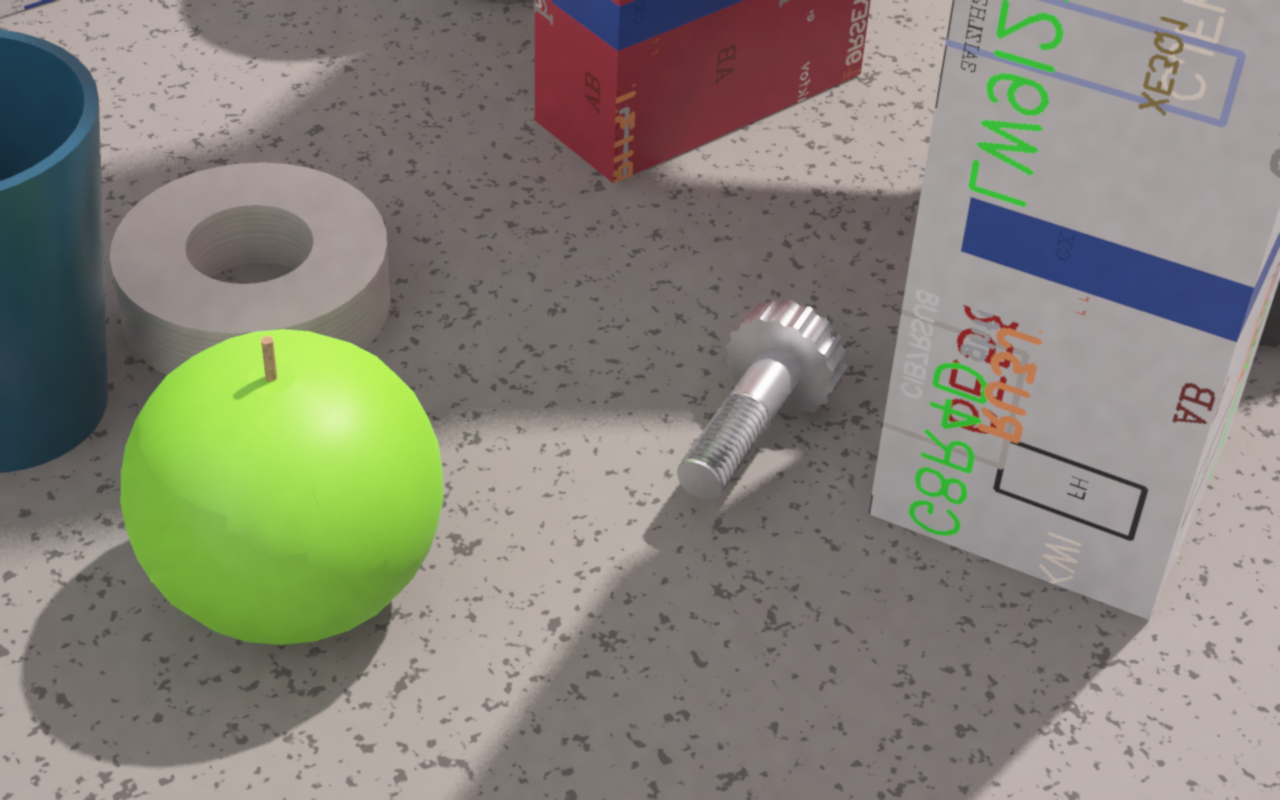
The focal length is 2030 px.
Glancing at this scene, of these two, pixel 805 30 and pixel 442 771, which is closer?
pixel 442 771

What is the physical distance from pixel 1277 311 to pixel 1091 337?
0.122m

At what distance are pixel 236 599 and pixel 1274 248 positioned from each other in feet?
0.721

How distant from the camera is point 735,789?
41.7cm

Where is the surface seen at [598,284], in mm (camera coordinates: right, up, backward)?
(-11, 30, -534)

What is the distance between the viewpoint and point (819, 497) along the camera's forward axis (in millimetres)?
479

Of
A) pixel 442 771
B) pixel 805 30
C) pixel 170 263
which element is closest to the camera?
pixel 442 771

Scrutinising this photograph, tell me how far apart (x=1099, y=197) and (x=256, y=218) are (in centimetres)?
23.1

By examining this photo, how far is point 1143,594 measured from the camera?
45.0cm

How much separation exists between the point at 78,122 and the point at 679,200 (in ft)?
0.574

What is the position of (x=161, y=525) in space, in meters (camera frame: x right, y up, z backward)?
(-0.096, -0.025, -0.406)

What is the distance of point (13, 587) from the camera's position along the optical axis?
0.449 metres

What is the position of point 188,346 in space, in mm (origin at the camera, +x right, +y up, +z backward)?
(-109, 13, -491)

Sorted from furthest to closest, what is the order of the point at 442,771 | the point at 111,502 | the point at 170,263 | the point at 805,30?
1. the point at 805,30
2. the point at 170,263
3. the point at 111,502
4. the point at 442,771

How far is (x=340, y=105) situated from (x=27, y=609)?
0.202 m

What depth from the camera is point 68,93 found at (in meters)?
0.453

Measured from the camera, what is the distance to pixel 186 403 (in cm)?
41.0

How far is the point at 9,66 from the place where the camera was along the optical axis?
1.507 feet

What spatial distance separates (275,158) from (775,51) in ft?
0.476

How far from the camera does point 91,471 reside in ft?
1.564

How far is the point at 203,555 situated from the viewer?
1.322 feet

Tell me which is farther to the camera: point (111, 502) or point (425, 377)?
point (425, 377)

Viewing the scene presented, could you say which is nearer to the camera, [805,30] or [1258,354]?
[1258,354]
